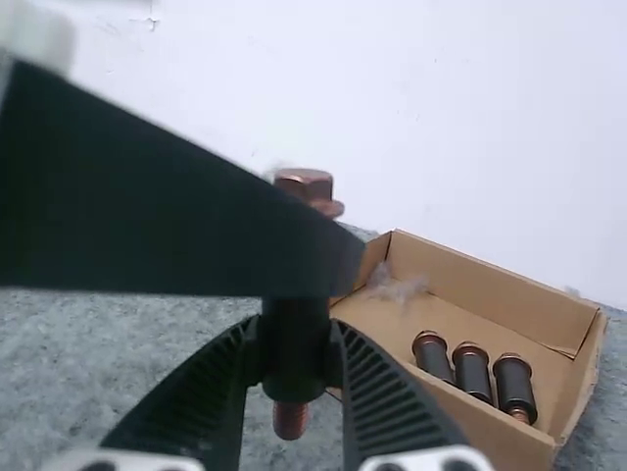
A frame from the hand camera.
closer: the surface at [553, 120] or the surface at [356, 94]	surface at [553, 120]
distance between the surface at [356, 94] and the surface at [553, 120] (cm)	19.9
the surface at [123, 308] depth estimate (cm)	28.7
